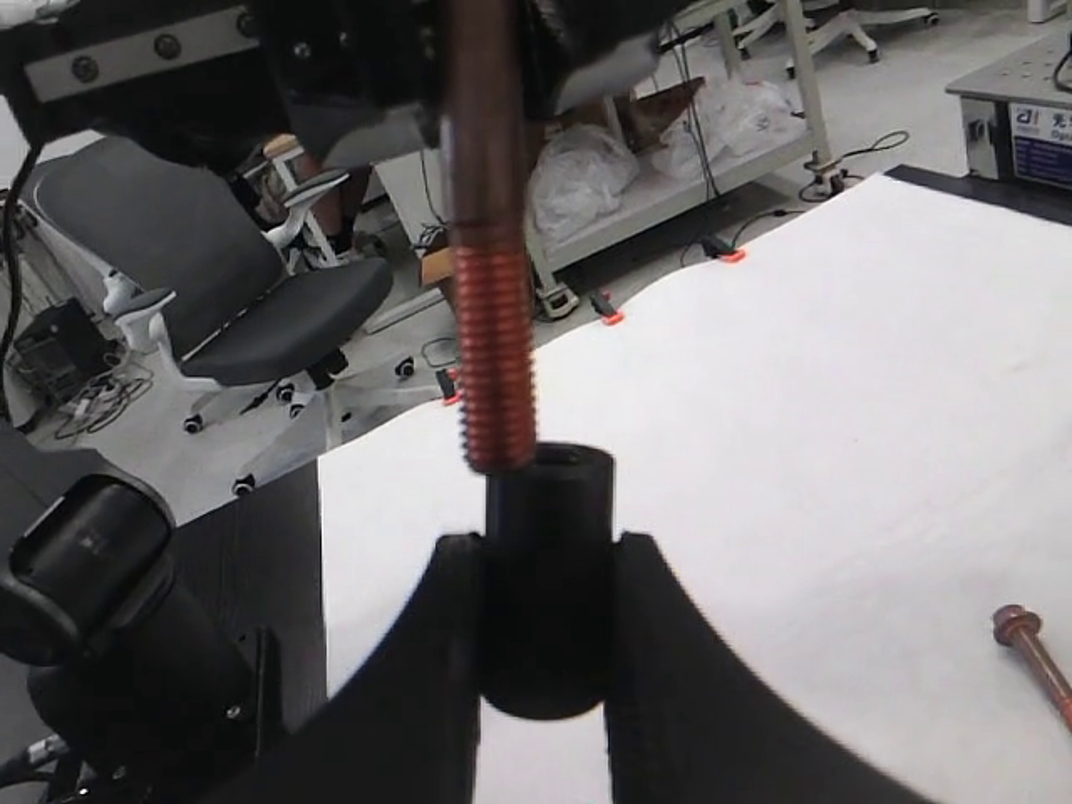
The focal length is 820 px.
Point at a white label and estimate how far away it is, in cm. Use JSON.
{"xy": [1039, 123], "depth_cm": 69.4}
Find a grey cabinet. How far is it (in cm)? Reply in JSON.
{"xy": [1005, 86], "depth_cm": 72.3}
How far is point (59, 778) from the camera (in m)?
0.494
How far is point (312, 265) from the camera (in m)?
2.689
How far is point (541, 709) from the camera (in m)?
0.109
